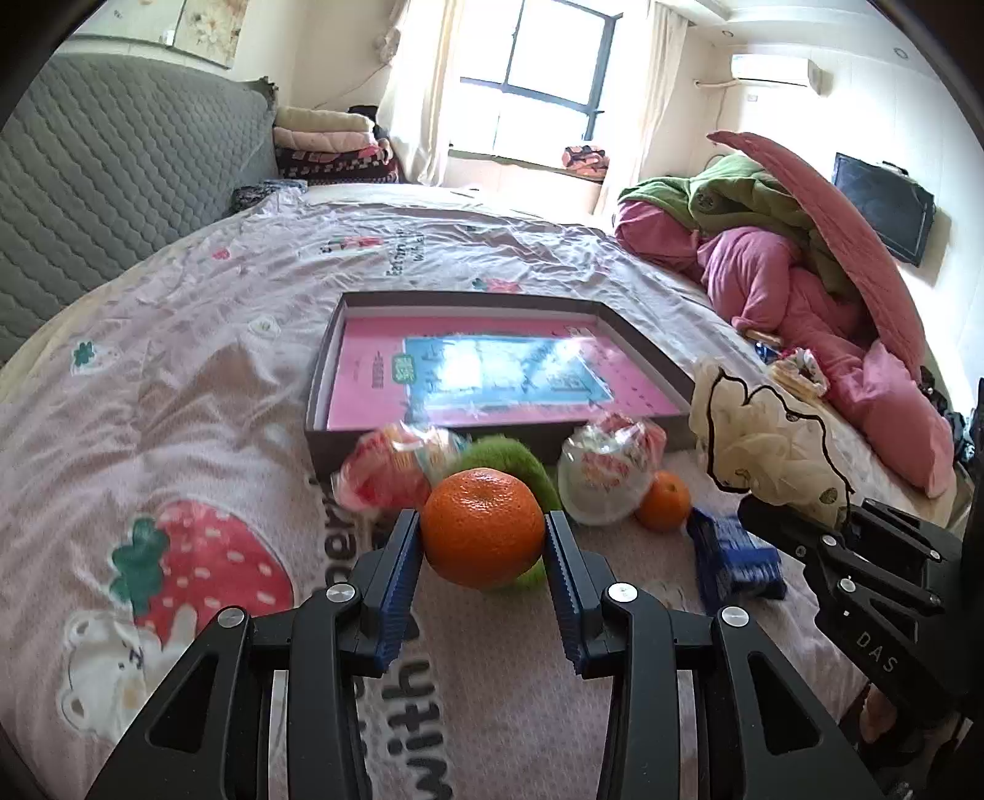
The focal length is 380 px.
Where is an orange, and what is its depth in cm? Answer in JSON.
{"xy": [483, 517], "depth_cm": 10.5}
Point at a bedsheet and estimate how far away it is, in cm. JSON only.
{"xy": [490, 701], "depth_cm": 12.7}
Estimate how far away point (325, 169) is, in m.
1.431
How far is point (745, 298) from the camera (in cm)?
61.3
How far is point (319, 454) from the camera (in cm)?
19.9
